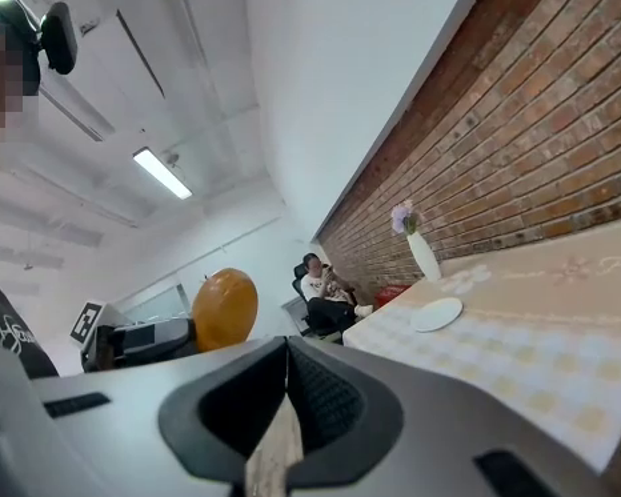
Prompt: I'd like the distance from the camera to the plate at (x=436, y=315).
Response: 20.6 in.

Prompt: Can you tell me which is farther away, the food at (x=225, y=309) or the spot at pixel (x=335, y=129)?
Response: The spot at pixel (x=335, y=129).

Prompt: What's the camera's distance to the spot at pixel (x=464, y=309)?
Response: 18.4 in.

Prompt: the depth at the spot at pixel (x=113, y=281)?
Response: 120.3 in.

